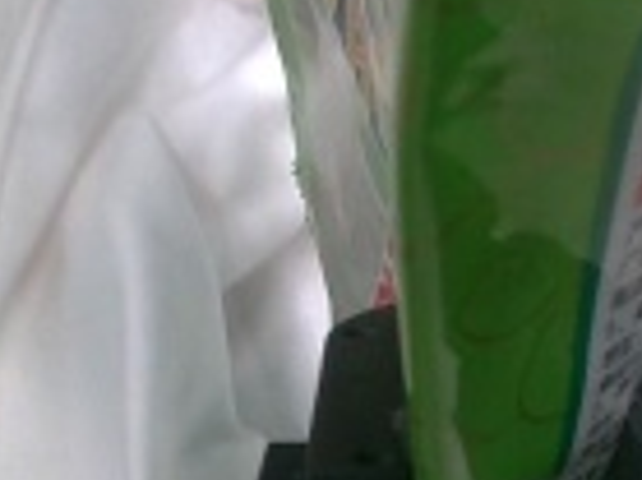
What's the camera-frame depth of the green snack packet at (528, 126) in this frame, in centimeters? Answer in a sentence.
The green snack packet at (528, 126) appears at a camera distance of 5.8 cm.
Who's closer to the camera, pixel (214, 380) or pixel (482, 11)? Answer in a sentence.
For pixel (214, 380) versus pixel (482, 11), closer to the camera is pixel (482, 11).
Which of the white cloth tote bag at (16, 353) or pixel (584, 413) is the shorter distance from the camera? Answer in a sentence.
Looking at the white cloth tote bag at (16, 353) and pixel (584, 413), what sits nearer the lens is pixel (584, 413).
